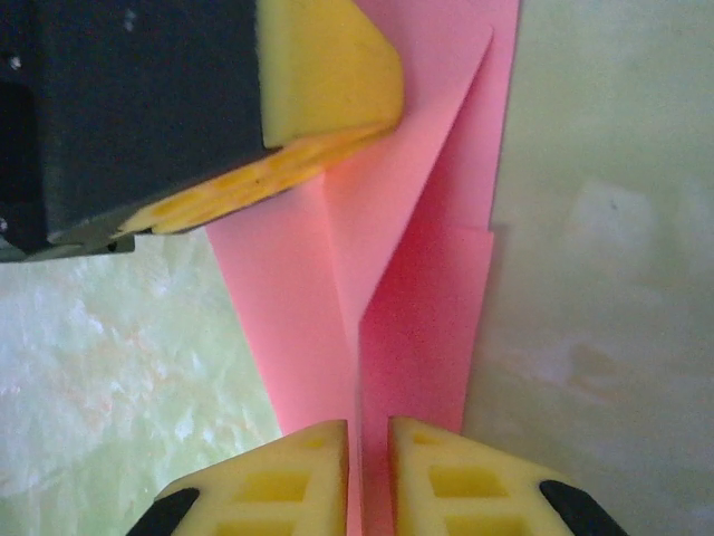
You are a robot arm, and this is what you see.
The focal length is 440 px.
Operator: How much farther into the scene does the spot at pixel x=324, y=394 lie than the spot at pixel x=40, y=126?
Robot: 2 inches
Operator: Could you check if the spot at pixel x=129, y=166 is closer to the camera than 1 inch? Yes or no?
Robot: No
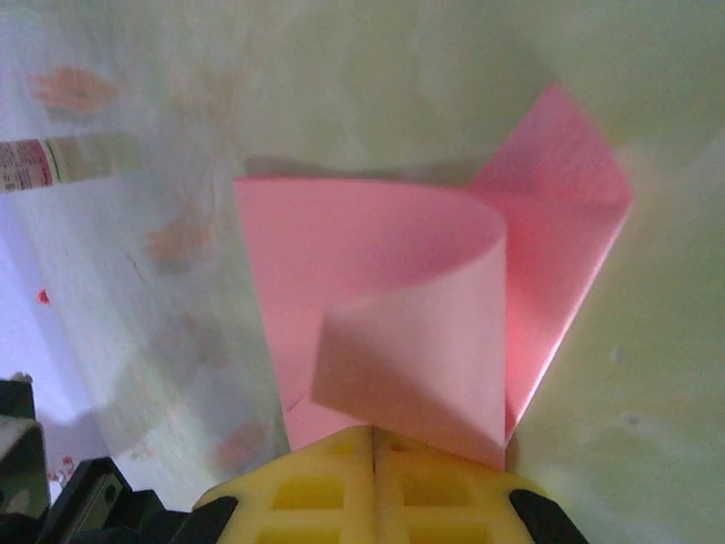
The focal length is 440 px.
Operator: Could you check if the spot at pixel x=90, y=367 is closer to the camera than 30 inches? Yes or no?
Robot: Yes
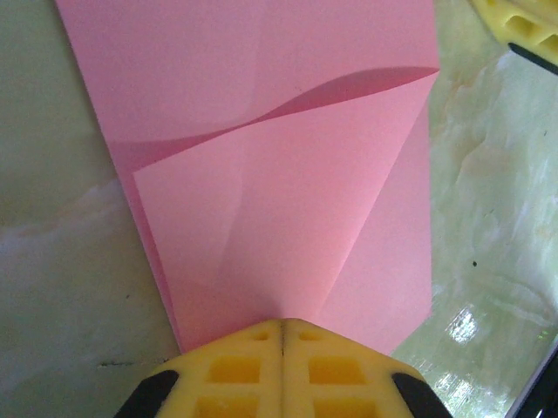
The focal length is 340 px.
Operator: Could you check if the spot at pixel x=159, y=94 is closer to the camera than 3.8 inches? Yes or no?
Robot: Yes
